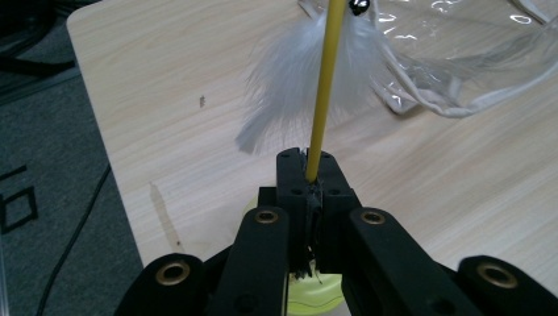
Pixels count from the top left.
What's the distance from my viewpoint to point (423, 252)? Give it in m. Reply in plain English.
Along the camera's viewing axis, point (423, 252) is 0.061m out.
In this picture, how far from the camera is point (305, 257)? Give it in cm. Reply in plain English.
From the lens, point (305, 257) is about 8.9cm away.
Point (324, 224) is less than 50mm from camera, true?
No
